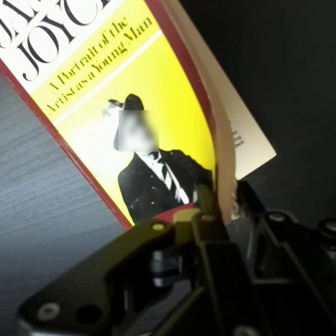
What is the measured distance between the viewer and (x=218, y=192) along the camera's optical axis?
0.152 meters

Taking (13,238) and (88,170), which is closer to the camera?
(88,170)

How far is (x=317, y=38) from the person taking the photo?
0.706 ft

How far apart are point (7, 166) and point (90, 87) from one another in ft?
0.352

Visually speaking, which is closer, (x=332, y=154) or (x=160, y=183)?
(x=160, y=183)

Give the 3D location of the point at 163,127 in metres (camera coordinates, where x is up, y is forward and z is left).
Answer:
(0.020, 0.173, 0.003)

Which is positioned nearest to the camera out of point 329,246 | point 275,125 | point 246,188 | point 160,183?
point 329,246

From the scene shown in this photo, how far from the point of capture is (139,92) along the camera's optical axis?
6.66 inches

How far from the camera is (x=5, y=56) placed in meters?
0.174

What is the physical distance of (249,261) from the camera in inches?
5.41

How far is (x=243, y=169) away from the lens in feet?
0.798

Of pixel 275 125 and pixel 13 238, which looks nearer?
pixel 275 125

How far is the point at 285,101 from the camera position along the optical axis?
22.9cm

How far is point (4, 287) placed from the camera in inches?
10.88

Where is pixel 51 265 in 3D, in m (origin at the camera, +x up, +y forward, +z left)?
(-0.078, 0.270, 0.093)

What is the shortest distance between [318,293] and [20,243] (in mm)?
236

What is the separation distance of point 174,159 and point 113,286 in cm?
9.2

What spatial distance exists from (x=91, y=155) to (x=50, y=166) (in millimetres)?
65

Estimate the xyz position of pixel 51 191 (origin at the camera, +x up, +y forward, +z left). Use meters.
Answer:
(-0.017, 0.247, 0.085)

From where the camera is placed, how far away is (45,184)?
245 millimetres

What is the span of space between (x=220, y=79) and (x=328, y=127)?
8.4 cm

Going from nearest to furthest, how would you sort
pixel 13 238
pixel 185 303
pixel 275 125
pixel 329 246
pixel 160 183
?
pixel 185 303
pixel 329 246
pixel 160 183
pixel 275 125
pixel 13 238

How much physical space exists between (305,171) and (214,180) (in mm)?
113
